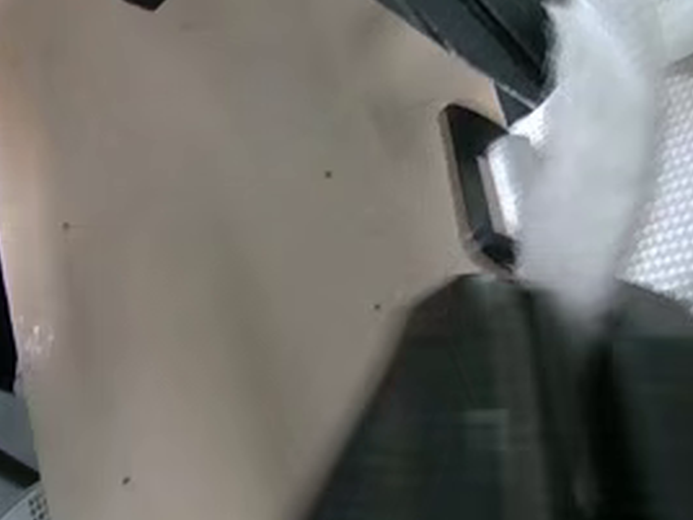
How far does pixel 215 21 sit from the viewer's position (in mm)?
253

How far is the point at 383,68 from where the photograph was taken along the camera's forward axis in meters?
0.214

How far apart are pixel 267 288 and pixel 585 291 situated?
13.4 centimetres

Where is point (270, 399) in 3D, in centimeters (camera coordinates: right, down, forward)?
(-1.5, 2.9, 21.3)

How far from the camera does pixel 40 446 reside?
25.8 centimetres

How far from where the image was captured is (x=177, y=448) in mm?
227

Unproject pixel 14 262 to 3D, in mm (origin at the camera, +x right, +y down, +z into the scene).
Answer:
(-89, 0, 284)

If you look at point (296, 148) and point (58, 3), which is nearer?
point (296, 148)

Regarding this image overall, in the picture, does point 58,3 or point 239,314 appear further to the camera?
point 58,3

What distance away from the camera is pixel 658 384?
2.79 inches

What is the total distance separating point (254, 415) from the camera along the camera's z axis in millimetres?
215

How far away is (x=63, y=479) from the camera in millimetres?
249

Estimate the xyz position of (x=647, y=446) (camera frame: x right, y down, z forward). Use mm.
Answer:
(20, 12, 66)

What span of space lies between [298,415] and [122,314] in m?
0.063

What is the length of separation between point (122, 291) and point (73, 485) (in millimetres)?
46

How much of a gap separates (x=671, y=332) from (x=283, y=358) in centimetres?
14.1

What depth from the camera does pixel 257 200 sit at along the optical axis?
0.229m

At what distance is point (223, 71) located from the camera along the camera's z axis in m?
0.246

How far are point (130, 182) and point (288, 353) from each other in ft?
0.240

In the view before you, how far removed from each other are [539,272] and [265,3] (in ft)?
0.538
